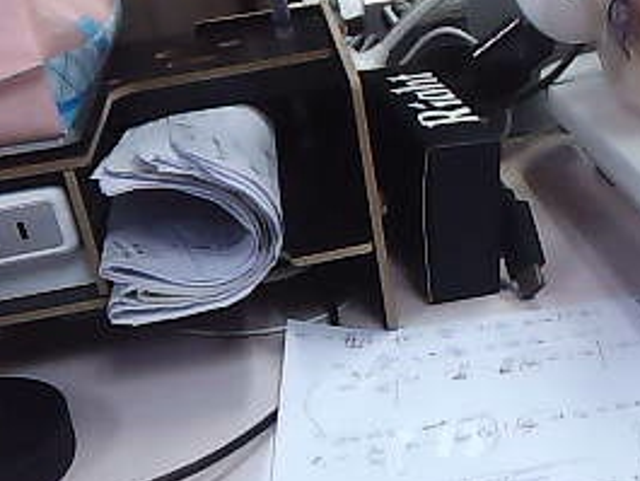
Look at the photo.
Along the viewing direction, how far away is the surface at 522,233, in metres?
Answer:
0.524 metres from the camera.
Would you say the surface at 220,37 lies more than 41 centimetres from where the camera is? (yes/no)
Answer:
yes
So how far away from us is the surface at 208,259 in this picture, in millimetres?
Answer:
477 millimetres or so.
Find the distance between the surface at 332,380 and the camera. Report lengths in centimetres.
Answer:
That's 47.8 centimetres.
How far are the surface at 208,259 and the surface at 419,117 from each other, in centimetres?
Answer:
They're about 13.8 centimetres apart.
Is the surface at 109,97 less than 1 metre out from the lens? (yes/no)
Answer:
yes
